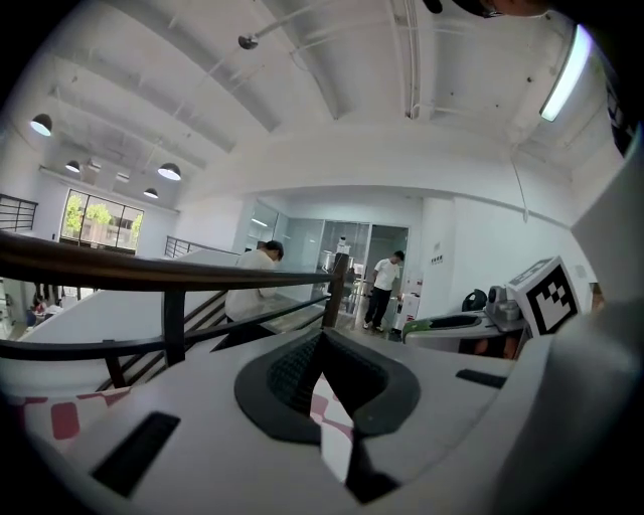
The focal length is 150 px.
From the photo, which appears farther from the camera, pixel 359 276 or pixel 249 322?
pixel 359 276

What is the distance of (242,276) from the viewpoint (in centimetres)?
51.4

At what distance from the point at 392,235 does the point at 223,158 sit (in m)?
4.91

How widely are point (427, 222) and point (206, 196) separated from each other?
5309mm

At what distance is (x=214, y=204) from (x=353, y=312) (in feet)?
14.57

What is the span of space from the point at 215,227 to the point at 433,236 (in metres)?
4.54

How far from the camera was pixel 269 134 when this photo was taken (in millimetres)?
2647

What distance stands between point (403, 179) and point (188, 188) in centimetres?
630.9

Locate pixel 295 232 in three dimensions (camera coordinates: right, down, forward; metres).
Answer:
(-0.772, -0.660, 4.360)

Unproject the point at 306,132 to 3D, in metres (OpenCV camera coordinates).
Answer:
(-0.275, -2.213, 2.277)

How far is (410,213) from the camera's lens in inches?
126.06

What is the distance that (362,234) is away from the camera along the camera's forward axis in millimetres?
3644

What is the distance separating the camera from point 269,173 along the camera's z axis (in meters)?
2.44

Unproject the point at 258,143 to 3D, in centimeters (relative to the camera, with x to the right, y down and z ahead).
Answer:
(-140.9, -248.9, 277.0)

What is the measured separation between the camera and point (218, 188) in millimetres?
3131

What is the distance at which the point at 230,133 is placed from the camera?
2.68 m

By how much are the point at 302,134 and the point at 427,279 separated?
3329mm

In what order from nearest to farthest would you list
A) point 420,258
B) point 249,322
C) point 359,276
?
1. point 249,322
2. point 420,258
3. point 359,276

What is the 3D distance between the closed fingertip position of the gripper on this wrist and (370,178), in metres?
2.01

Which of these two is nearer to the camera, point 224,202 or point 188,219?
point 224,202

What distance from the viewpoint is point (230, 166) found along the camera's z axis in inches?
120.26

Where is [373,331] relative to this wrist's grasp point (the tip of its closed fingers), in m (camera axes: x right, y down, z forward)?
(1.024, 1.460, 2.632)

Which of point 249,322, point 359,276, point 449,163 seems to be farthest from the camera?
point 359,276

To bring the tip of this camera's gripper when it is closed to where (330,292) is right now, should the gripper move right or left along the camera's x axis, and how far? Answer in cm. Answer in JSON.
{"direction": "right", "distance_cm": 8.5}

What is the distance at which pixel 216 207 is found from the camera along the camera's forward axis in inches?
129.01

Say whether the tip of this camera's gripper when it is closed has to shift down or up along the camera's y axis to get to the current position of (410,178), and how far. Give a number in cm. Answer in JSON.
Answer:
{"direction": "up", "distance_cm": 97.2}

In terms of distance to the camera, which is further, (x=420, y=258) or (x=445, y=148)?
(x=420, y=258)
